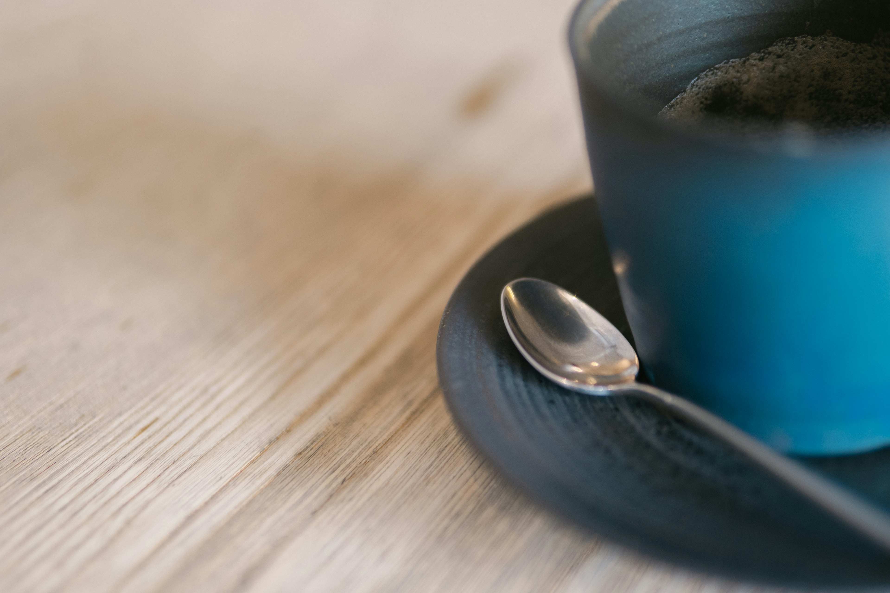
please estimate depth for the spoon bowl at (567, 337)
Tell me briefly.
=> Depth: 26 cm.
